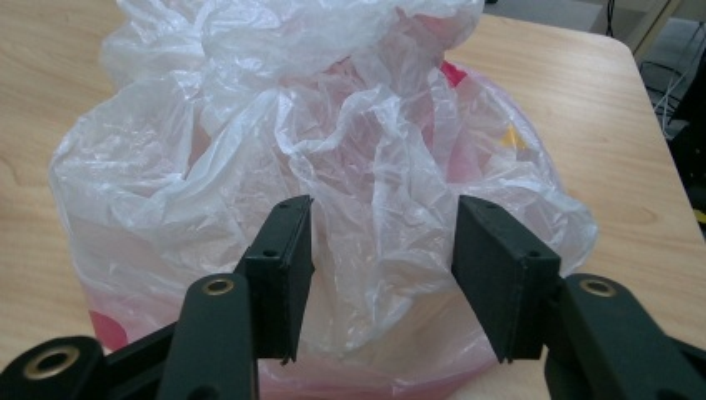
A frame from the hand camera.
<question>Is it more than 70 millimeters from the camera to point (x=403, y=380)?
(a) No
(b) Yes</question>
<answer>b</answer>
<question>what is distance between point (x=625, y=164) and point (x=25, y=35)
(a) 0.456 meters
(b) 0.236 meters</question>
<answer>a</answer>
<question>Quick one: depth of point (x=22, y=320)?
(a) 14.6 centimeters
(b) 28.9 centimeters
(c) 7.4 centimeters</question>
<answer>a</answer>
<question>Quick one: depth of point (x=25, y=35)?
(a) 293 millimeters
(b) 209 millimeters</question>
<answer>a</answer>
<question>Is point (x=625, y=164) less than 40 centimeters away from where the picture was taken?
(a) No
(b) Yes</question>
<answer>b</answer>
